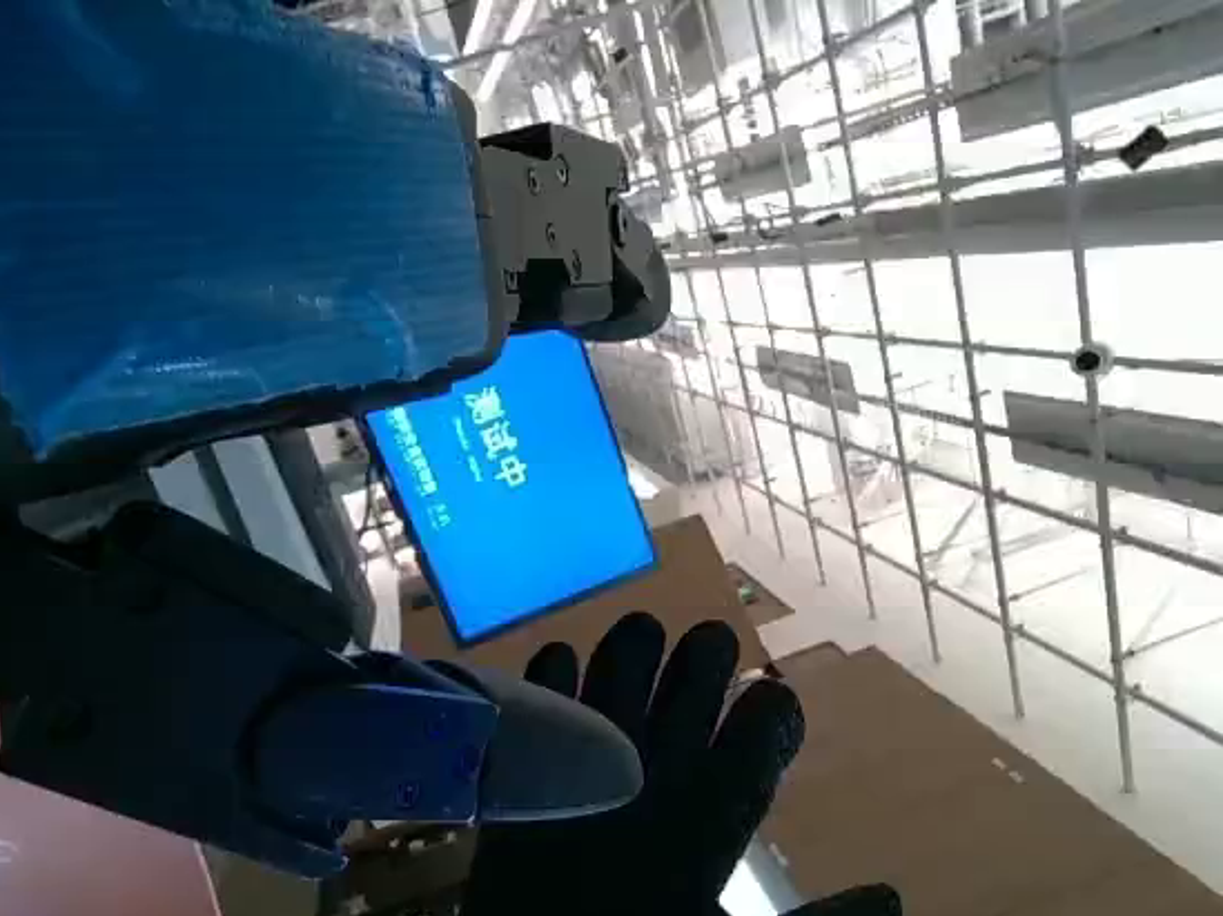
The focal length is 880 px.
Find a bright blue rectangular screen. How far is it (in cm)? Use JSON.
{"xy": [506, 493], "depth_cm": 130.0}
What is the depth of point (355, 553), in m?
1.287
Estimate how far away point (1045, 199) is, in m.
2.993
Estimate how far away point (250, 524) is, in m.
1.056
